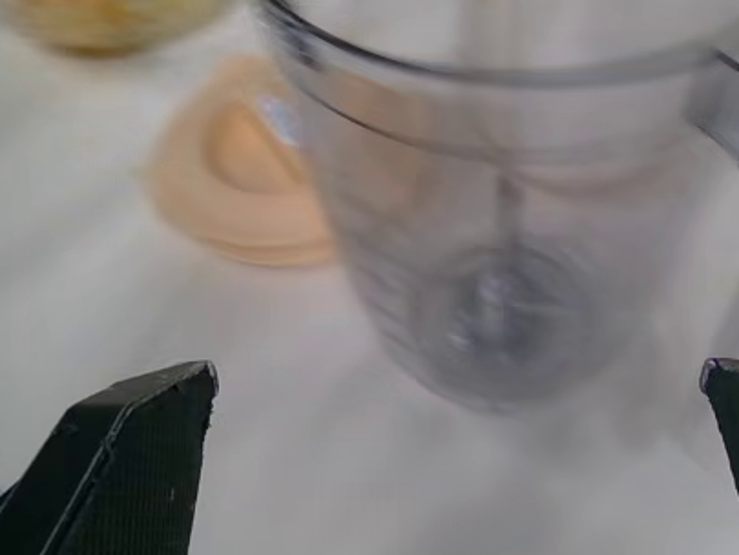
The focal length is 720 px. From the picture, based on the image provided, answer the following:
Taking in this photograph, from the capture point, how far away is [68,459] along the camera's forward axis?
6.7 centimetres

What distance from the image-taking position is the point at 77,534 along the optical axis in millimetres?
61

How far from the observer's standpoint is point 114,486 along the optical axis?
0.067 meters

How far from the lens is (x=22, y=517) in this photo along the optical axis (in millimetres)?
60

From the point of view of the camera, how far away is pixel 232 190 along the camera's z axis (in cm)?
32.4

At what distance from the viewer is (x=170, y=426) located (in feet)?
0.278

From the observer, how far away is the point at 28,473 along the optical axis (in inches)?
2.58
